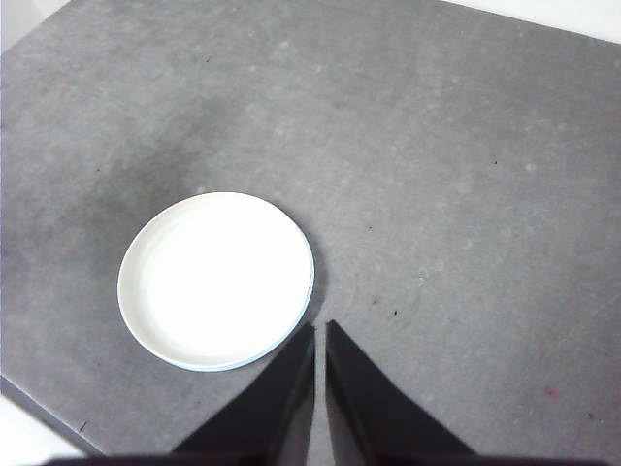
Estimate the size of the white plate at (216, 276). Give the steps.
Real size ~ 20.2 cm
Opposite edges: (148, 349), (284, 213)
Size in the image = sqrt((284 - 148)**2 + (349 - 213)**2) = 192 px
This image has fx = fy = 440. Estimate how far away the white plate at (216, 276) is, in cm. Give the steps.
Distance from the camera = focal length * real size / size in the image = 440 * 20.2 / 192 = 46.3 cm
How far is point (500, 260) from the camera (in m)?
0.49
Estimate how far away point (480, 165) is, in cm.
55.2
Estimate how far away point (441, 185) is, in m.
0.54
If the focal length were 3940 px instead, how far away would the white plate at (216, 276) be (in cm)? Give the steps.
Distance from the camera = focal length * real size / size in the image = 3940 * 20.2 / 192 = 414.5 cm
